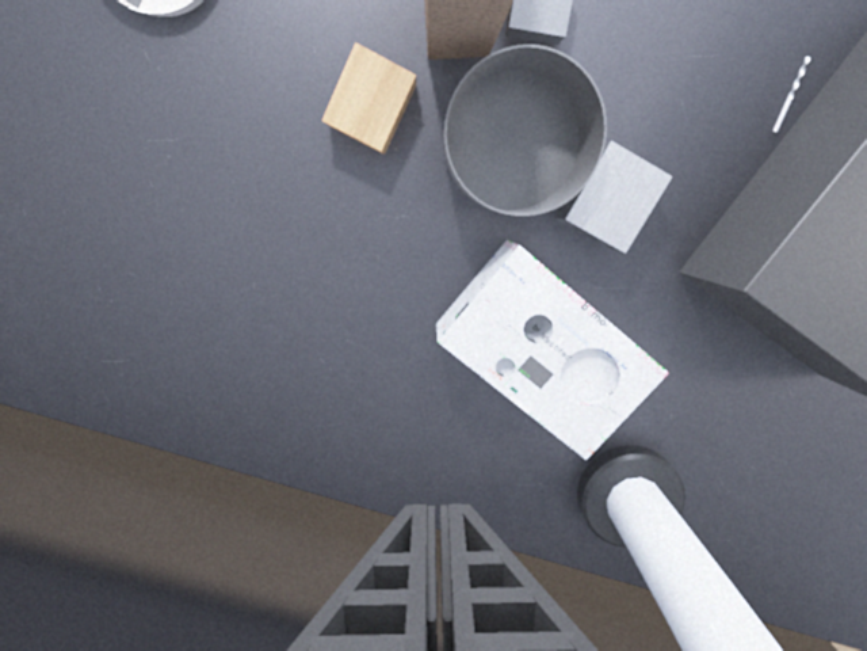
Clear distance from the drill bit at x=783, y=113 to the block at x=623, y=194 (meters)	0.098
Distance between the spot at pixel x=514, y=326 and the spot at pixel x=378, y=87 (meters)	0.194
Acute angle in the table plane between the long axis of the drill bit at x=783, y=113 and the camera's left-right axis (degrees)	71
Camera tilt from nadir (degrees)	13
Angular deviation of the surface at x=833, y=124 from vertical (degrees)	0
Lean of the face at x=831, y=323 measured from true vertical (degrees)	90
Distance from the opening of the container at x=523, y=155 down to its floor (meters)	0.060
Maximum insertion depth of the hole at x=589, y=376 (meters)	0.008
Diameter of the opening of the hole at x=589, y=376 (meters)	0.045
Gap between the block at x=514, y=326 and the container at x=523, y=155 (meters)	0.021
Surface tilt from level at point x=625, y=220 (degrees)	0
